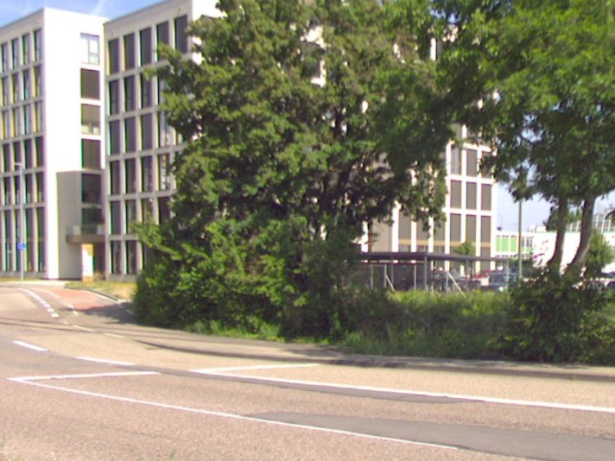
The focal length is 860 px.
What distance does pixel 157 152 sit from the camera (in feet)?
246

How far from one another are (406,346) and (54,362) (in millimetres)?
9711

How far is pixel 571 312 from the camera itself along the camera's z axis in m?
18.4

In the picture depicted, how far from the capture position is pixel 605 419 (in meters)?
9.82

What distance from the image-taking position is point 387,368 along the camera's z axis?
1846cm

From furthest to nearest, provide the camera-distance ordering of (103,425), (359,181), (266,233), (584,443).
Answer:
(359,181), (266,233), (103,425), (584,443)

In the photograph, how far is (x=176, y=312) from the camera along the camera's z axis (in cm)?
3354

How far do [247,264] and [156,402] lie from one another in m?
19.4

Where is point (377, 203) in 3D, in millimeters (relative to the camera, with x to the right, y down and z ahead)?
(3176, -1160, 38396)

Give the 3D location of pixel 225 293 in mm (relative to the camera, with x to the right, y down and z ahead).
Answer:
(-2802, 2140, 30102)

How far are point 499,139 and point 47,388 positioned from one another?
20548mm

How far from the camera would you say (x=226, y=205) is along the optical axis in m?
37.1

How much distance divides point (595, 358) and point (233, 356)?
32.6 ft

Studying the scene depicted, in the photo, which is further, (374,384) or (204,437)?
(374,384)

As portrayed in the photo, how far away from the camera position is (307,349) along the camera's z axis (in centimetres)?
2628

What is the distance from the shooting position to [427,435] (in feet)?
28.9

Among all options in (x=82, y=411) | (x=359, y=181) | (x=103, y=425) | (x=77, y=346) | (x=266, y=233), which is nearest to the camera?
(x=103, y=425)

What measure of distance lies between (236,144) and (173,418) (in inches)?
849

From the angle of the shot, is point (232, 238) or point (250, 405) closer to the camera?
point (250, 405)

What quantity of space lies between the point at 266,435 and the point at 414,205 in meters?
29.6

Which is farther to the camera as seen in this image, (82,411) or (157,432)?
(82,411)

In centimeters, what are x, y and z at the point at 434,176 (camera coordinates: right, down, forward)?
(547, -225, 3695)

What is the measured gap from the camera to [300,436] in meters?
8.89
